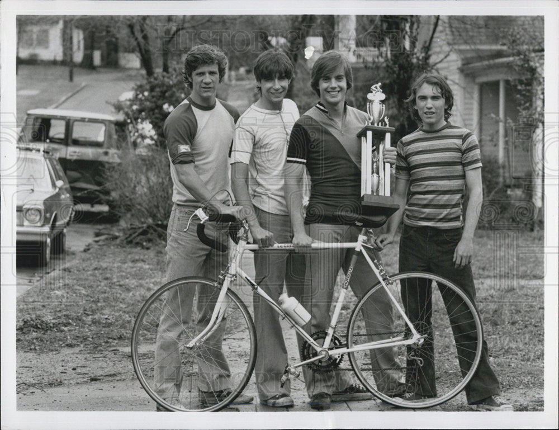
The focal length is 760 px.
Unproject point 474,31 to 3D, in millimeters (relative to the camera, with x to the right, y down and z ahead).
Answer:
(3043, -2865, 11789)

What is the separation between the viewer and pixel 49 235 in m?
7.50

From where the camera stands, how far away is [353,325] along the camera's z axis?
4270 mm

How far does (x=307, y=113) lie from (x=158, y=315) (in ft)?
6.87

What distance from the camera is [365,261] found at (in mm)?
4457

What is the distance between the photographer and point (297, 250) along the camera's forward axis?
14.0 ft

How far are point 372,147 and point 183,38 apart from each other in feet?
20.4

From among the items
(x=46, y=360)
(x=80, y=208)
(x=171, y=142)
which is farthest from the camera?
(x=80, y=208)

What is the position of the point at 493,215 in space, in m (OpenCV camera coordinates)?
(1.86, 0.00, 6.58)

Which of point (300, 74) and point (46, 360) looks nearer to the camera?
point (46, 360)

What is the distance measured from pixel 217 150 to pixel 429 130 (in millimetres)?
1230

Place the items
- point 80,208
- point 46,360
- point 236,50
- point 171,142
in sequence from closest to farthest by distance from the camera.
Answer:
point 171,142, point 46,360, point 236,50, point 80,208

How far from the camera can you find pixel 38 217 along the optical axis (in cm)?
705

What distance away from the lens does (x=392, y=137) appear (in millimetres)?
9055

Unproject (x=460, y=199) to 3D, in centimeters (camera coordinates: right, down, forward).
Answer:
(104, -9, 437)

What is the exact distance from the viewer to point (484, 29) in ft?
39.8

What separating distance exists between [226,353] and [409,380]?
1458mm

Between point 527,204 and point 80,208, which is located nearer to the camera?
point 527,204

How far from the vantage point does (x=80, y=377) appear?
5070mm

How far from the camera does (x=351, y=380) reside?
4707 mm

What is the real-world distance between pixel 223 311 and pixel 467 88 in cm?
988

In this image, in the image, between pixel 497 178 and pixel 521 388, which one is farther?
pixel 497 178

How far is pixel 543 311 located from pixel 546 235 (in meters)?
2.56
